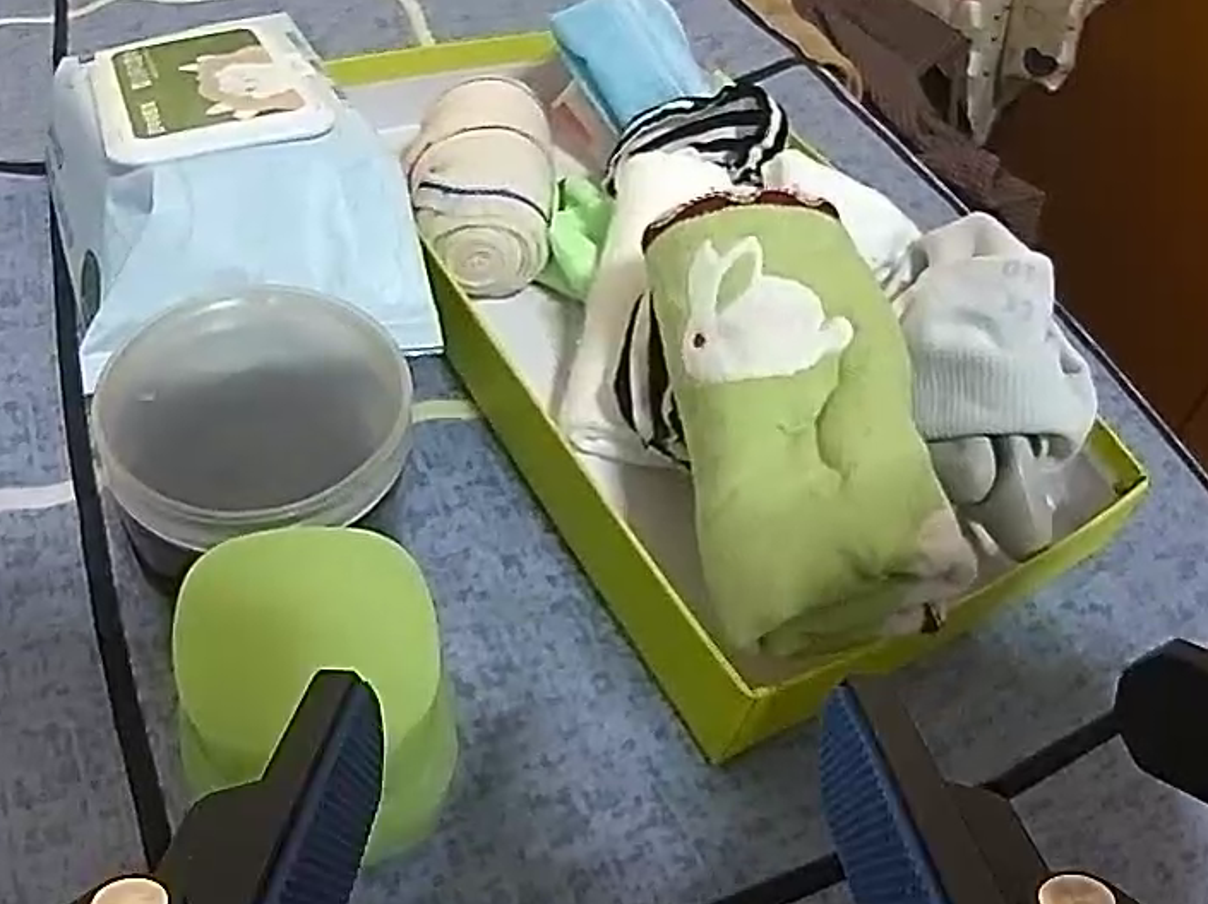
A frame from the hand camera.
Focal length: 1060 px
Would the green cloth at pixel (831, 536) sit on the right once the photo is rotated through 180 degrees? -> no
To centre the green lid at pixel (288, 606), which direction would be counterproductive to pan, left or right? -> right
